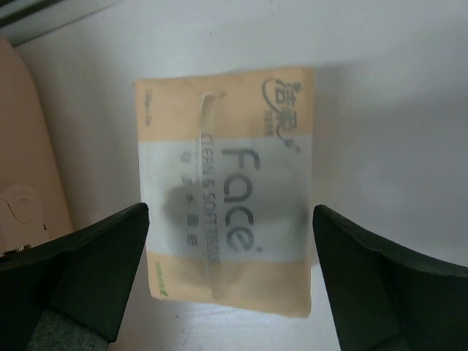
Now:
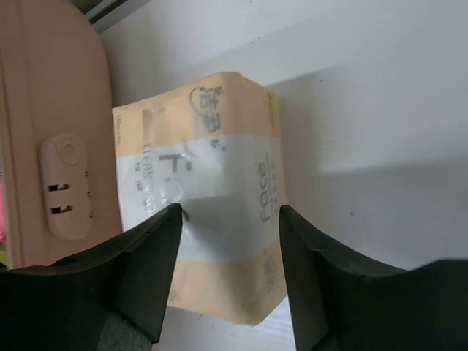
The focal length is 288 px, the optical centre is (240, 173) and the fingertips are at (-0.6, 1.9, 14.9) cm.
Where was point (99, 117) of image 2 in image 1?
[42, 162]
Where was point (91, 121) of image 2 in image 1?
[36, 165]
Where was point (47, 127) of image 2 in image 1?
out of view
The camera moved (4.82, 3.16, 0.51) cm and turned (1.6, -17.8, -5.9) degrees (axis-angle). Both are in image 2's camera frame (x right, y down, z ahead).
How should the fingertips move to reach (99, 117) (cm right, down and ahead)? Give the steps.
Same point in image 1: (42, 162)
Lens distortion: small
Without the rotation = (42, 162) rotated by (-1.6, 17.8, 5.9) degrees = (155, 158)
Shift in x = 155 − 99 = 56 px
Pixels from centre = 155 − 240 = -85 px
Depth = (focal length × move right − pixels from centre × move ahead) / shift = (288 × 4.82 − (-85) × 0.51) / 56 = (1388.16 − (-43.35)) / 56 = 1431.51 / 56 = 25.6 cm
Right of the camera = (x − centre x) × depth / focal length = (99 − 240) × 25.6 / 288 = -12.5 cm
Down from the camera = (y − centre y) × depth / focal length = (117 − 173) × 25.6 / 288 = -5.0 cm
From the fingertips = (right, down, depth) − fingertips = (-12.5, -5.0, 25.6) − (-0.6, 1.9, 14.9) = (-11.9, -6.9, 10.7) cm
Between the fingers? no
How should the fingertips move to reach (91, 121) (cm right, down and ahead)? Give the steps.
Same point in image 1: (36, 165)
Lens distortion: small
Without the rotation = (36, 165) rotated by (-1.6, 17.8, 5.9) degrees = (150, 160)
Shift in x = 150 − 91 = 59 px
Pixels from centre = 150 − 240 = -90 px
Depth = (focal length × move right − pixels from centre × move ahead) / shift = (288 × 4.82 − (-90) × 0.51) / 59 = (1388.16 − (-45.9)) / 59 = 1434.06 / 59 = 24.3 cm
Right of the camera = (x − centre x) × depth / focal length = (91 − 240) × 24.3 / 288 = -12.6 cm
Down from the camera = (y − centre y) × depth / focal length = (121 − 173) × 24.3 / 288 = -4.4 cm
From the fingertips = (right, down, depth) − fingertips = (-12.6, -4.4, 24.3) − (-0.6, 1.9, 14.9) = (-12.0, -6.3, 9.4) cm
Between the fingers? no
